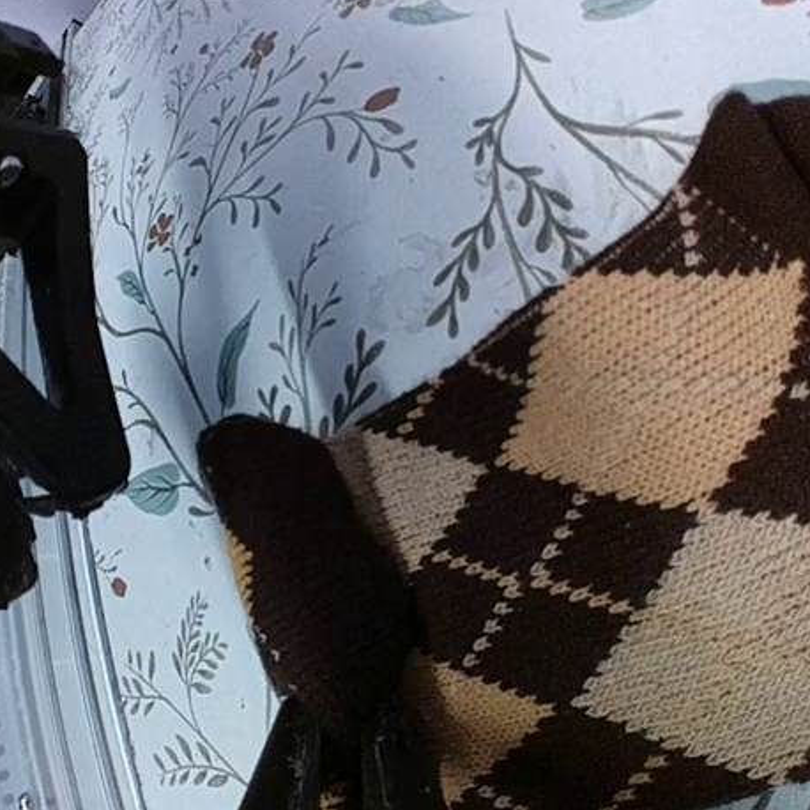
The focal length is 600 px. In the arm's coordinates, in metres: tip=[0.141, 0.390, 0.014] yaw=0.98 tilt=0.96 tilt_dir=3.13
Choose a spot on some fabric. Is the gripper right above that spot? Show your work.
Fabric: pixel (634, 504)
Going straight down, the gripper lands at: (384, 708)
Gap right in the image ≈ 0.050 m
Gap up in the image ≈ 0.031 m
Image right, in the arm's axes = (cos(yaw), sin(yaw)) = (cos(0.98), sin(0.98)) = (0.557, 0.830)
Image up, in the arm's axes = (-sin(yaw), cos(yaw)) = (-0.830, 0.557)
Move = gap right × image right + gap up × image up = 0.050 × (0.557, 0.830) + 0.031 × (-0.830, 0.557) = (0.002, 0.059) m
Target = tip + move = (0.141, 0.390) + (0.002, 0.059) = (0.143, 0.449) m
Length of the move = √(0.002² + 0.059²) = 0.059 m
Lined up (within 0.02 m)? 0.059 ≥ 0.02, so no
